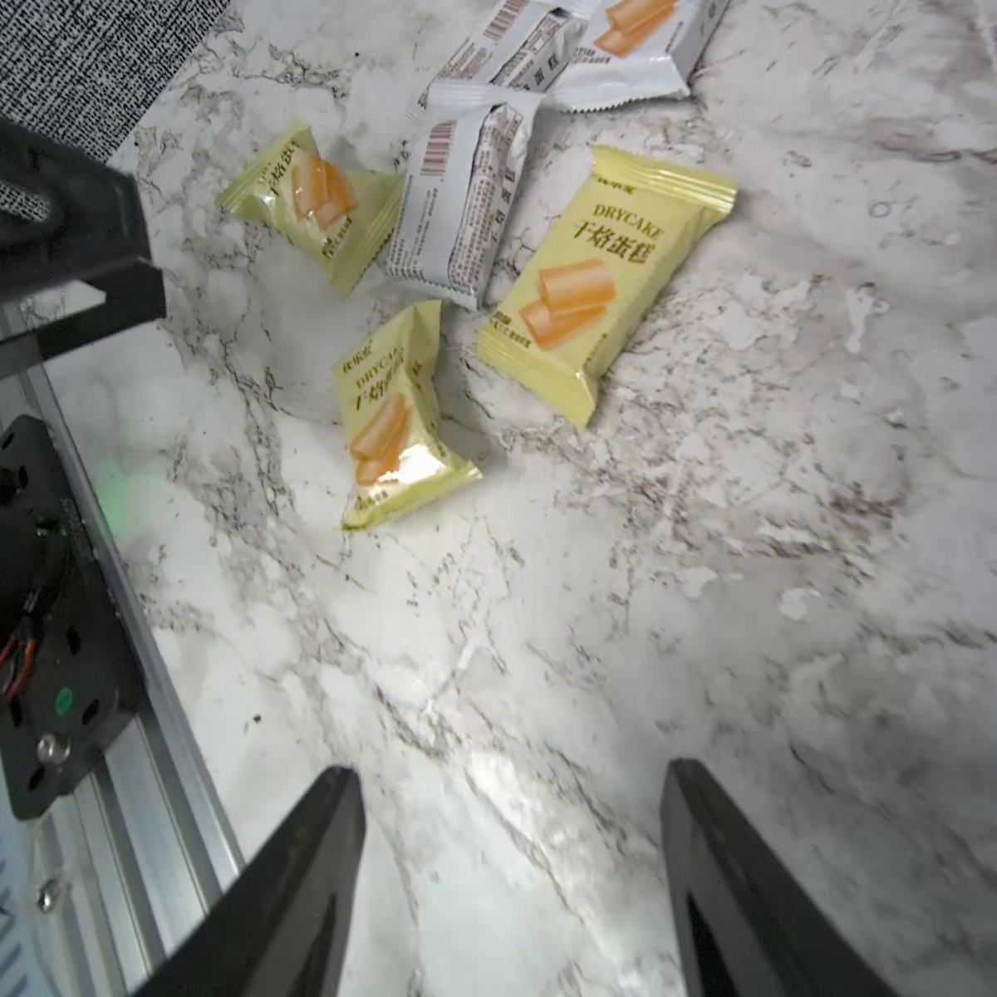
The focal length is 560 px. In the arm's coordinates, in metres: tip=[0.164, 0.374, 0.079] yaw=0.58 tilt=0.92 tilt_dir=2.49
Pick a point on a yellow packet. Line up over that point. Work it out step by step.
Yellow packet: at (645, 209)
Spot straight below the gripper: (612, 773)
Gap right in the picture: about 0.026 m
Gap up in the picture: about 0.162 m
Picture right, in the arm's axes = (cos(yaw), sin(yaw)) = (cos(0.58), sin(0.58)) = (0.836, 0.548)
Picture up, in the arm's axes = (-sin(yaw), cos(yaw)) = (-0.548, 0.836)
Move = gap right * picture right + gap up * picture up = 0.026 * (0.836, 0.548) + 0.162 * (-0.548, 0.836) = (-0.067, 0.150) m
New position = tip + move = (0.164, 0.374) + (-0.067, 0.150) = (0.097, 0.524) m
Distance to move = sqrt((-0.067)^2 + 0.150^2) = 0.164 m
Lined up before moving (within 0.02 m)? 0.164 >= 0.02, so no
